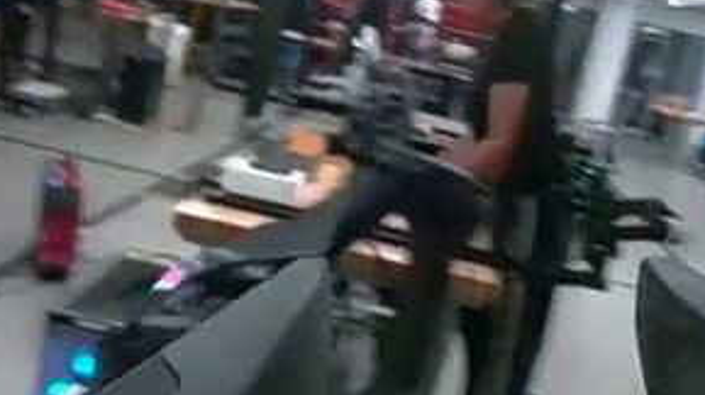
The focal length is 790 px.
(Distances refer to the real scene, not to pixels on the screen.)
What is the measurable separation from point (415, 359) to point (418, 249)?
0.373 ft

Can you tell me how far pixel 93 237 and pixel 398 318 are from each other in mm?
3520

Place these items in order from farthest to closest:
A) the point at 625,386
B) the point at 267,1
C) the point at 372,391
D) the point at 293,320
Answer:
the point at 267,1, the point at 625,386, the point at 372,391, the point at 293,320

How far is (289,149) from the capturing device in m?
2.483

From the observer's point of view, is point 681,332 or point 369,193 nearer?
point 681,332

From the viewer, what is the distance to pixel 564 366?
3.532 metres

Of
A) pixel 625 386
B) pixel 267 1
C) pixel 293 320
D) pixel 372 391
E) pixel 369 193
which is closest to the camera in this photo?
pixel 293 320

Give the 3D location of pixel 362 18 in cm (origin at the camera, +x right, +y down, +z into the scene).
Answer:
(5.3, -84.2, 368.4)

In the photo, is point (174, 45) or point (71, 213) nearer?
point (71, 213)

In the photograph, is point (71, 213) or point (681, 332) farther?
point (71, 213)

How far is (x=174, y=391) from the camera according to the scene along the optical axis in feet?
0.228

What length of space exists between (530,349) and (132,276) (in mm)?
1121

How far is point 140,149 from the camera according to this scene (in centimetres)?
565.3

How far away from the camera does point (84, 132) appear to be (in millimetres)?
5784

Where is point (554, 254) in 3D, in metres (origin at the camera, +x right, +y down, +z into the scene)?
(0.521, 0.146, 1.995)

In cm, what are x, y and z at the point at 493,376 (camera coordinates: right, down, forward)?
(38.9, 48.7, 215.0)

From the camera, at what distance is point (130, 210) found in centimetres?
454.5

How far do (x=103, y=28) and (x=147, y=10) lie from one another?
13.50 inches

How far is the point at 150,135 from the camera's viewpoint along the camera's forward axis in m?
6.041

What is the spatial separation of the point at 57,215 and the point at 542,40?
96.95 inches

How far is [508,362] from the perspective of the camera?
2121 mm

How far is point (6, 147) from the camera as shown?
17.054 feet
